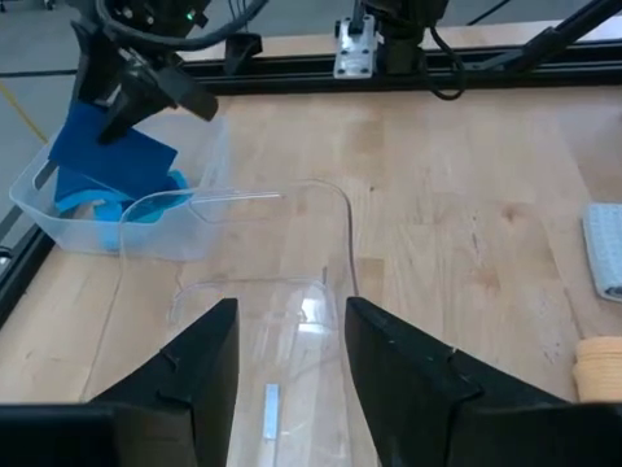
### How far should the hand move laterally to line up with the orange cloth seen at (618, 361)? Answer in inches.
8.9 to the right

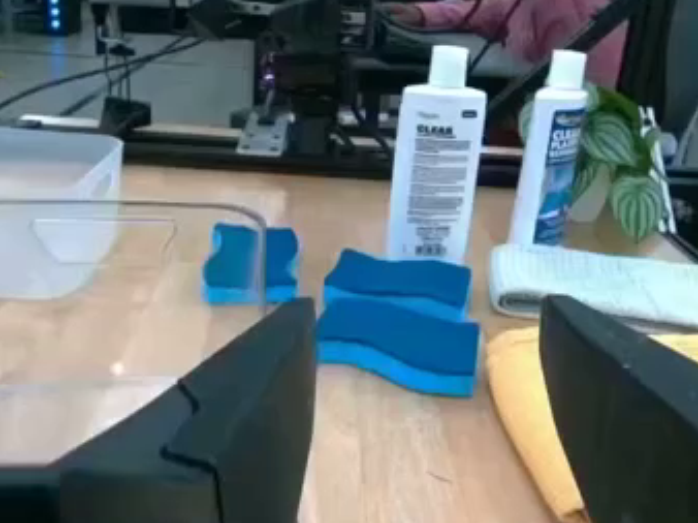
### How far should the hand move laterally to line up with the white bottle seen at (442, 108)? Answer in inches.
1.8 to the right

